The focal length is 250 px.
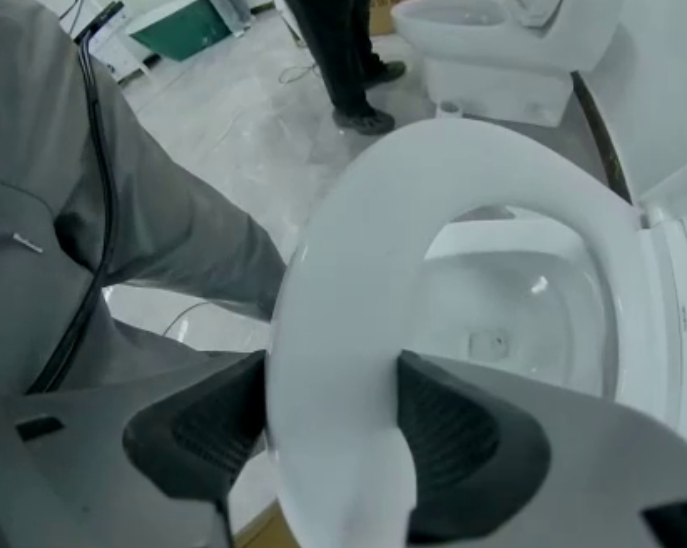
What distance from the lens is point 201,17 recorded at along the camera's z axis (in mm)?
1378

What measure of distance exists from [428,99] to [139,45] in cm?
343.4

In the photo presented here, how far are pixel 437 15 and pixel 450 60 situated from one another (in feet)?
0.62

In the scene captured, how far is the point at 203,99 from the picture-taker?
137.3 centimetres

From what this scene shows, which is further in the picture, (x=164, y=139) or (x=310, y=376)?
(x=164, y=139)

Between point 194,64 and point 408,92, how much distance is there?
2.17 m

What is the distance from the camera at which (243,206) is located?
1.00 metres

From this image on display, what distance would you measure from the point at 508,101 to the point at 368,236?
1077 mm

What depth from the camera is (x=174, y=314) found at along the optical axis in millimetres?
996

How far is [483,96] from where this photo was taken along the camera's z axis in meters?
0.73

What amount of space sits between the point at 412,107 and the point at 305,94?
585mm

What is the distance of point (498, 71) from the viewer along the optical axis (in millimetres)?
614

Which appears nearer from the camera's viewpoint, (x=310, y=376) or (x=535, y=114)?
(x=310, y=376)

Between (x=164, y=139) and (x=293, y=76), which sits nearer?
(x=293, y=76)

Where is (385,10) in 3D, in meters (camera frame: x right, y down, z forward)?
(0.254, -1.437, 0.932)

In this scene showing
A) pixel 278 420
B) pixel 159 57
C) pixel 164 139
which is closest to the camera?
pixel 278 420

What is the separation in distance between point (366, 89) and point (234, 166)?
750 millimetres

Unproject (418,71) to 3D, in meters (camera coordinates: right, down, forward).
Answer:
(0.382, -0.970, 0.956)

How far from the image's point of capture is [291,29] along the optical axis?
45.05 inches

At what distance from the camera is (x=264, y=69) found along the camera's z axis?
50.14 inches

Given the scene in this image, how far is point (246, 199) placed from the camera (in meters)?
1.01

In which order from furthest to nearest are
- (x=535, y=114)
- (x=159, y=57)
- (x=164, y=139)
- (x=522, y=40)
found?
(x=159, y=57) > (x=164, y=139) > (x=535, y=114) > (x=522, y=40)

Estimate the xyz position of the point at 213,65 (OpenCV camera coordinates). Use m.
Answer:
(-1.106, -1.708, 1.512)
